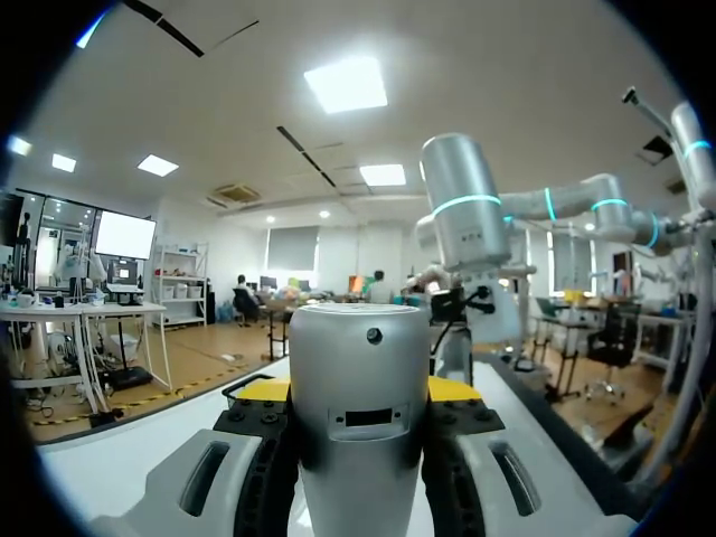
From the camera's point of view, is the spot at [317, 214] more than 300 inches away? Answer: no
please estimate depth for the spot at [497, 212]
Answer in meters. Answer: approximately 0.253 meters
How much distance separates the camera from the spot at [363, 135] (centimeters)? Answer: approximately 233.0 centimeters
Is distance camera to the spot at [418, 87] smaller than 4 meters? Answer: yes
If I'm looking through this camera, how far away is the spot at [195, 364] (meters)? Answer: approximately 2.068 meters
